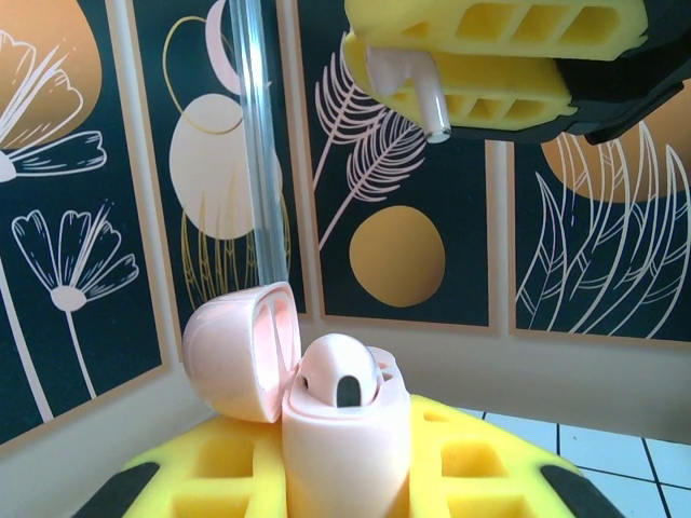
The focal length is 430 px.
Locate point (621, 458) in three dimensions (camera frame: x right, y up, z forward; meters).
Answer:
(0.344, -0.243, 0.523)

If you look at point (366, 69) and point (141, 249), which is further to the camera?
point (141, 249)

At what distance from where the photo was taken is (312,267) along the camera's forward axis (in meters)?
0.831

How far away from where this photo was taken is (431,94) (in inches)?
3.92

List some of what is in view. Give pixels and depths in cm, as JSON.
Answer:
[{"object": "case", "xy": [346, 442], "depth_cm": 5.7}]

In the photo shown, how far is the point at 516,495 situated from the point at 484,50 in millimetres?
89

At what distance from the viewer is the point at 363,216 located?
0.764 metres

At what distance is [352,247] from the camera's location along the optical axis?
785 millimetres

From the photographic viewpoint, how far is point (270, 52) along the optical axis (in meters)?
0.777

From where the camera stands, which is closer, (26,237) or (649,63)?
(649,63)

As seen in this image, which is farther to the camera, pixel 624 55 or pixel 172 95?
pixel 172 95

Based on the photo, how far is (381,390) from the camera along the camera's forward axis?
66 millimetres

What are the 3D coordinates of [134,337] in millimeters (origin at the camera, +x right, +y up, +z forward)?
(-293, -106, 595)

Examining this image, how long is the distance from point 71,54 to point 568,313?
75.9 cm

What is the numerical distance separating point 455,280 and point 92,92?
58.8 centimetres

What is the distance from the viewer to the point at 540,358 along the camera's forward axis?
67.1 cm

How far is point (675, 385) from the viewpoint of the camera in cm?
59.6

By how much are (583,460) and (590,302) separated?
0.223 meters
